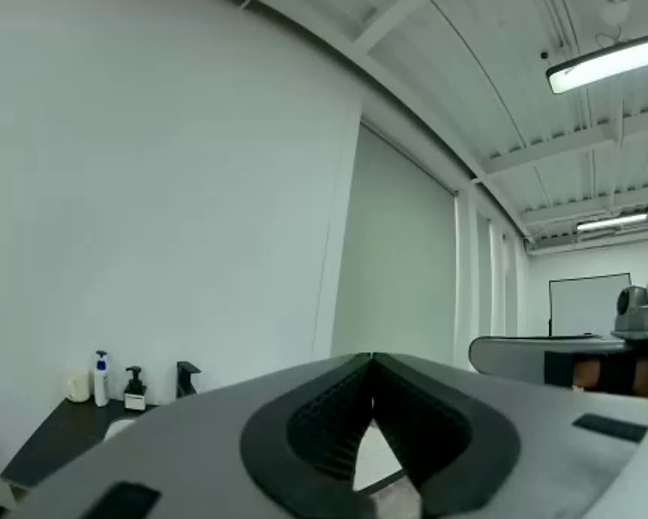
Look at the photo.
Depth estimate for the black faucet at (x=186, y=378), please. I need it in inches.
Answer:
26.4 inches
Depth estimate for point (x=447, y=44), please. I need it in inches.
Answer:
40.7 inches
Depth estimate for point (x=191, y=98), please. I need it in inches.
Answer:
31.7 inches
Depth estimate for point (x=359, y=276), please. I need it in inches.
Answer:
54.4 inches
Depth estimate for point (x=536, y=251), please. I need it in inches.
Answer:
141.0 inches
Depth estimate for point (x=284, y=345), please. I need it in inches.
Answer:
36.6 inches
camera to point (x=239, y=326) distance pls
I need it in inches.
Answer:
33.5 inches
